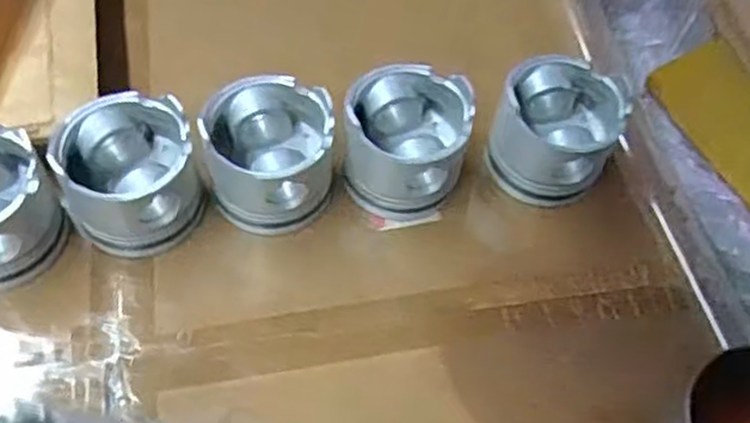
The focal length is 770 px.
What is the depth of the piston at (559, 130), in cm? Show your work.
Endpoints: (556, 54), (556, 205)
Actual span: about 11.7 cm
Apparent span = 205 - 54 = 151 px
Distance from the camera = focal length * actual span / apparent span = 770 * 11.7 / 151 = 59.7 cm
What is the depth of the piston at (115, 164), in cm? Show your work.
Endpoints: (126, 91), (126, 257)
Actual span: about 11.9 cm
Apparent span = 257 - 91 = 166 px
Distance from the camera = focal length * actual span / apparent span = 770 * 11.9 / 166 = 55.2 cm
